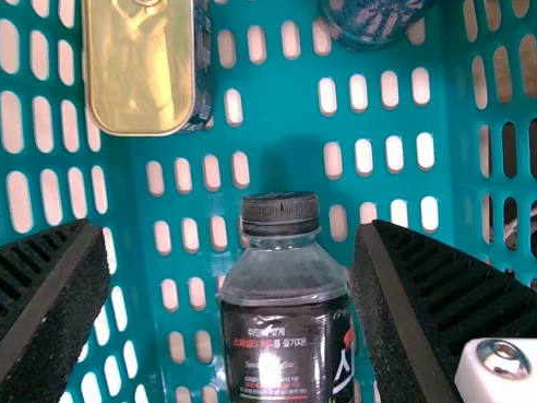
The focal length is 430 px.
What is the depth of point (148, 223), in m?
0.266
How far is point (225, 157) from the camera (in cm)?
25.8
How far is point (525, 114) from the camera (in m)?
0.180
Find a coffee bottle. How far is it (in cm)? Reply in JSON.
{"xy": [287, 357], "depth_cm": 19.4}
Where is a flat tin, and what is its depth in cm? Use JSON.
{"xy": [138, 36], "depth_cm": 20.7}
